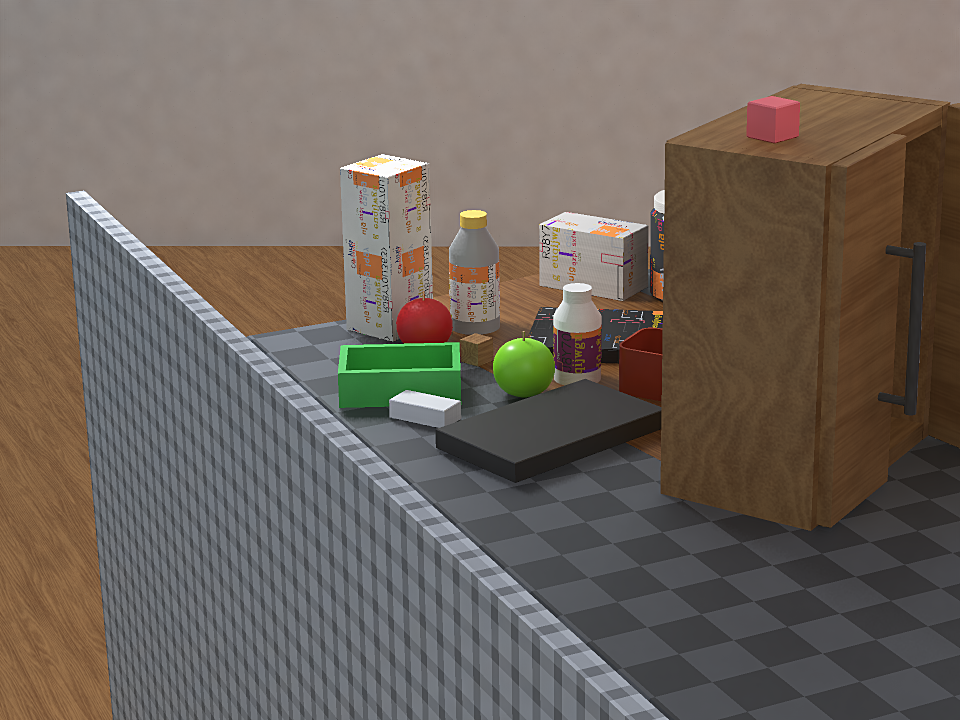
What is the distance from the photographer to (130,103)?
5.777 meters

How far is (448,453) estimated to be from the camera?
6.658ft

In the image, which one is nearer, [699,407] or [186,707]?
[699,407]

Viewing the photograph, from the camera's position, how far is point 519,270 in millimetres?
5649

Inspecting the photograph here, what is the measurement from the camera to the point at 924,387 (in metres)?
2.022

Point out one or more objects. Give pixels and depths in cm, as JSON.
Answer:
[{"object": "box", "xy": [594, 254], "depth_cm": 245.0}]

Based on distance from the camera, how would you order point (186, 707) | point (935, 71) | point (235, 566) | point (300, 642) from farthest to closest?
point (935, 71) → point (186, 707) → point (235, 566) → point (300, 642)

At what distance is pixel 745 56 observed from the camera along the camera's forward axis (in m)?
5.632

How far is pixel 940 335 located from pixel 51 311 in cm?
373.1

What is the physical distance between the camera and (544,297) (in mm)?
2468

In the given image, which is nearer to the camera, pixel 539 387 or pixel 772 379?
pixel 772 379

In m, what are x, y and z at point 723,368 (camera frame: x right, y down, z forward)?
(0.216, 0.008, 1.851)

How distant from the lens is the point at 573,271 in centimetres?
247.4

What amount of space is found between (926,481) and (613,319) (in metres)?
0.501

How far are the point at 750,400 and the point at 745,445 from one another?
4.4 cm

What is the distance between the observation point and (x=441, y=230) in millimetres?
5852

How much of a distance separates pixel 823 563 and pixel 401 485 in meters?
0.469

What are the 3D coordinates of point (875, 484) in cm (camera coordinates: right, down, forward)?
(36.3, 11.4, 191.8)
